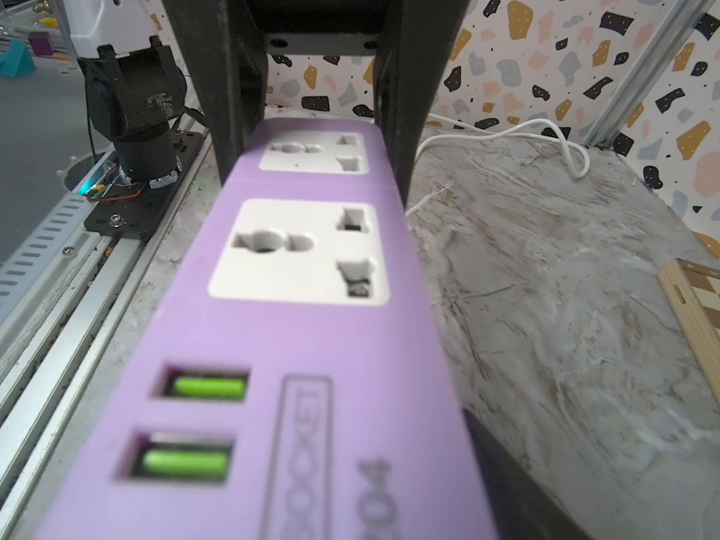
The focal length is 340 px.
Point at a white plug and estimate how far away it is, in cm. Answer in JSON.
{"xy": [303, 250], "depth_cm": 7.0}
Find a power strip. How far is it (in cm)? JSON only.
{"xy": [280, 422], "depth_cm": 4.3}
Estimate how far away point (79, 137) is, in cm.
47.5
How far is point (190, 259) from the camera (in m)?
0.062
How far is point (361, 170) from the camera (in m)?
0.091
